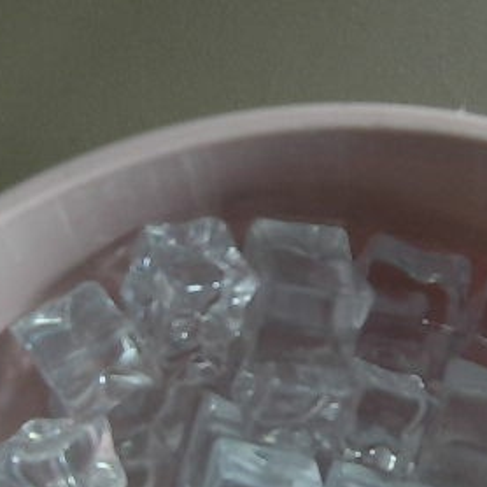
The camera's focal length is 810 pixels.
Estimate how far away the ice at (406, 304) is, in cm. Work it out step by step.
Real size ≈ 2.5 cm
Edges: (391, 367), (420, 248)
Size in pixels = √((420 − 391)² + (367 − 248)²) = 122 px
Depth = focal length × real size / size in pixels = 810 × 2.5 / 122 = 16.6 cm
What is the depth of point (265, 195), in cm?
14.7
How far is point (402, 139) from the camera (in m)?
0.120
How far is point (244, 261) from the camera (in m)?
0.158
